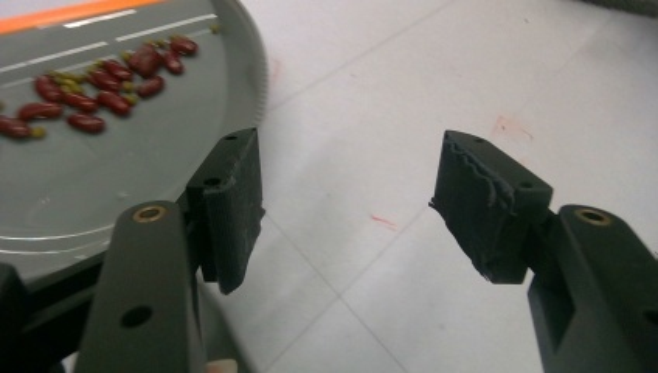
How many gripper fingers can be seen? Two gripper fingers can be seen.
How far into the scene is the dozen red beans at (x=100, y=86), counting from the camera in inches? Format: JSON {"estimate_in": 6.4}
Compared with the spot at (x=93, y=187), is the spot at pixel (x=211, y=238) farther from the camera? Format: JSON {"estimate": false}
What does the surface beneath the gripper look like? White with thin crossing lines
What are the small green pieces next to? The small green pieces are next to the red beans.
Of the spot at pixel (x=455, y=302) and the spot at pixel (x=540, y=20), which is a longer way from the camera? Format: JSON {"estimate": "spot at pixel (x=540, y=20)"}
